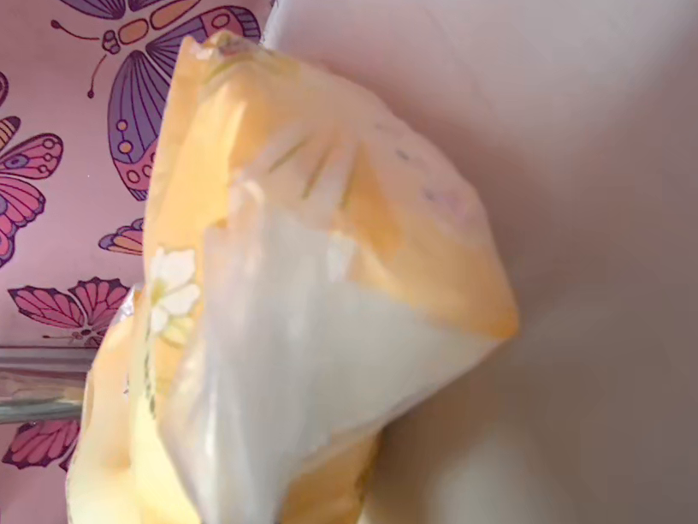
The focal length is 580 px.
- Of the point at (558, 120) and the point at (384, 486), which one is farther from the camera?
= point at (384, 486)
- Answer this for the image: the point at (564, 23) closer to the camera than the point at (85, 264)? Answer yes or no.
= Yes
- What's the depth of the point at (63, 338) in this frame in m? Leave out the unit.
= 0.701
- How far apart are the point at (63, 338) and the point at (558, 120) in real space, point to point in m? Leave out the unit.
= 0.731
